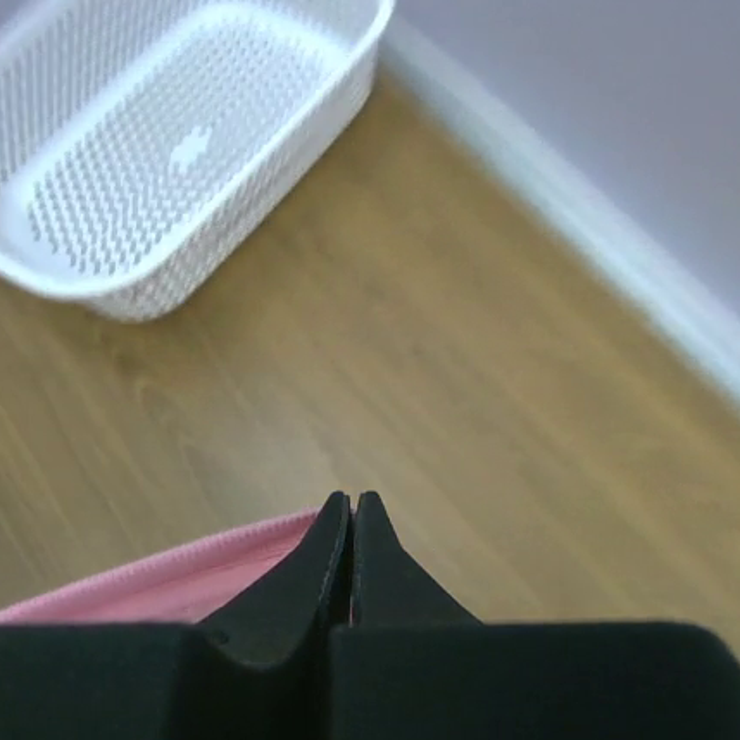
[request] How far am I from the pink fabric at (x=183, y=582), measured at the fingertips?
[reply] about 32.4 cm
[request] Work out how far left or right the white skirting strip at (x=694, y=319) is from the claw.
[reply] right by 23.1 cm
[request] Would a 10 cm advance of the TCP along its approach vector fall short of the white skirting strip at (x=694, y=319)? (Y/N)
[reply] Y
